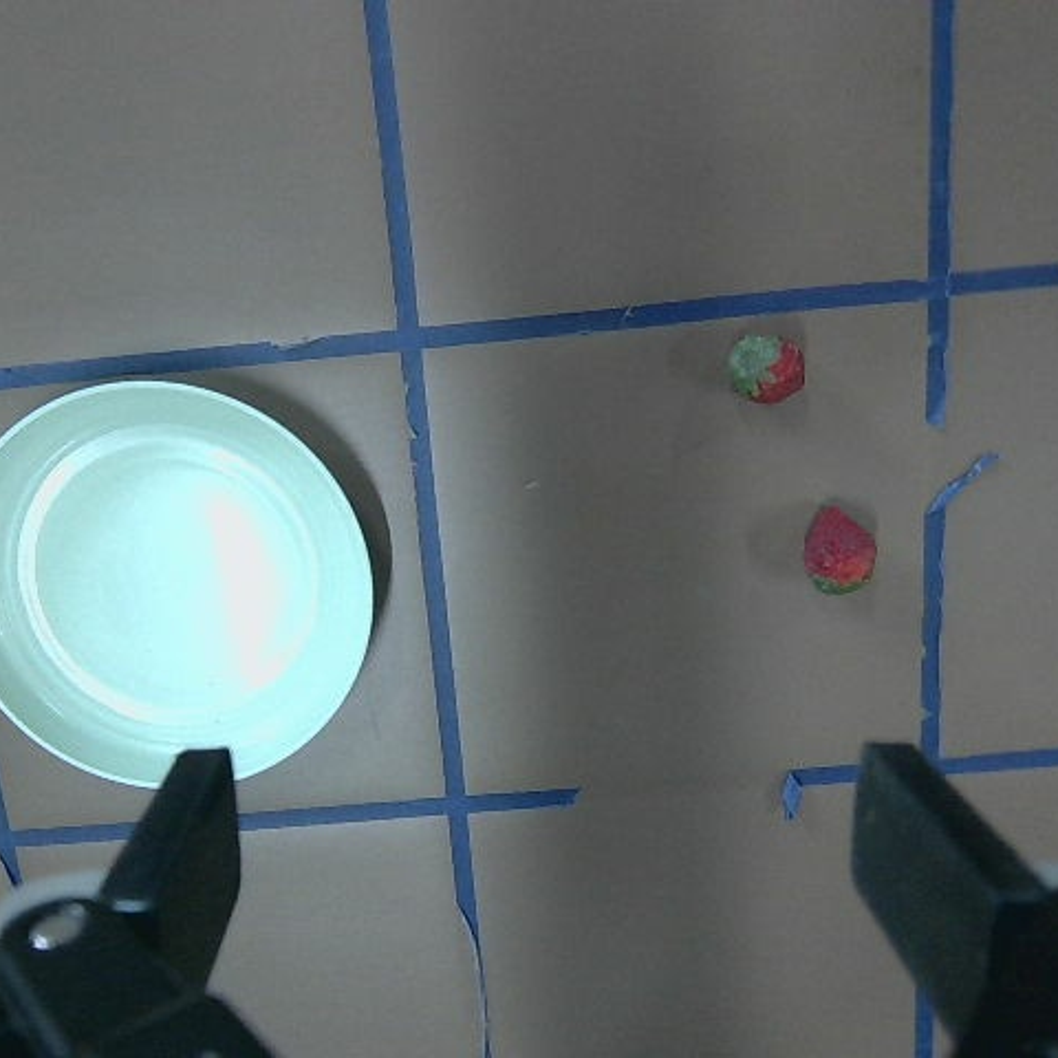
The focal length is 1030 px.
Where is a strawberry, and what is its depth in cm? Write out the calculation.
Position in the image: (840, 552)
Endpoints: (807, 531), (867, 580)
Apparent size = sqrt((867 - 807)^2 + (580 - 531)^2) = 77 px
Actual size: about 3.4 cm
Distance = focal length * actual size / apparent size = 1030 * 3.4 / 77 = 45.5 cm
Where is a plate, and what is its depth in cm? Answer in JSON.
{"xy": [159, 583], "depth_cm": 49.4}
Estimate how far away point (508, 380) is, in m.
0.475
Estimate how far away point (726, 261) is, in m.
0.460
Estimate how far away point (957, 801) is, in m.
0.125
